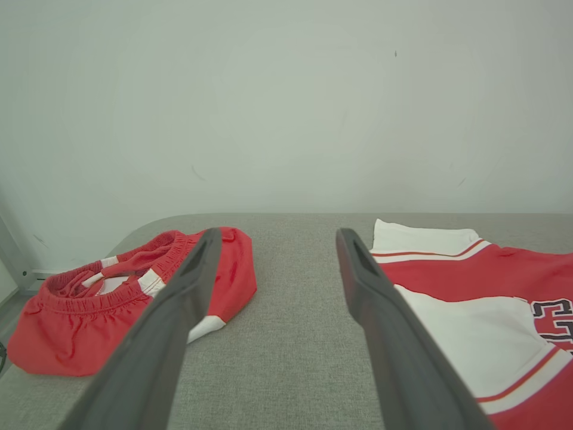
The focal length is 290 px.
Tell me how far into the scene pixel (565, 337) sits, measured from the camera.
[A] 0.169 m
[B] 0.257 m
B
Figure out whether pixel (78, 24) or pixel (30, 375) is nearer the camera.
[A] pixel (78, 24)
[B] pixel (30, 375)
B
Between pixel (472, 272) and pixel (470, 48), what's closest to the camera?
[A] pixel (470, 48)
[B] pixel (472, 272)
B
Quick one: depth of pixel (105, 268)?
[A] 0.138 m
[B] 0.511 m
[C] 0.331 m
[D] 0.214 m
C
